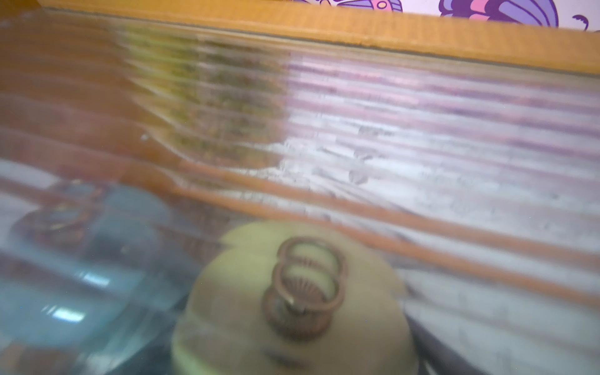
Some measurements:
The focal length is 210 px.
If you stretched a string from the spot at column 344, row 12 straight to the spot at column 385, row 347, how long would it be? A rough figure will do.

~0.39 m.

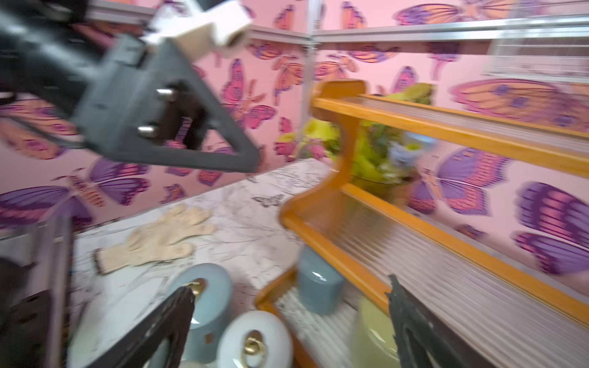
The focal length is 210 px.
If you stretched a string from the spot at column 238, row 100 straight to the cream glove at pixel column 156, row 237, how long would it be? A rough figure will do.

~0.42 m.

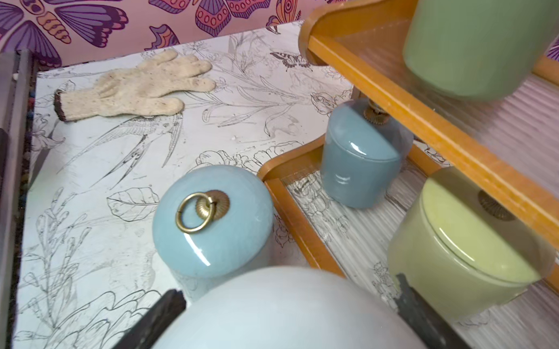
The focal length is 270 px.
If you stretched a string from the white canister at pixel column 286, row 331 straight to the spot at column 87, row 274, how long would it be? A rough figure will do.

~0.26 m.

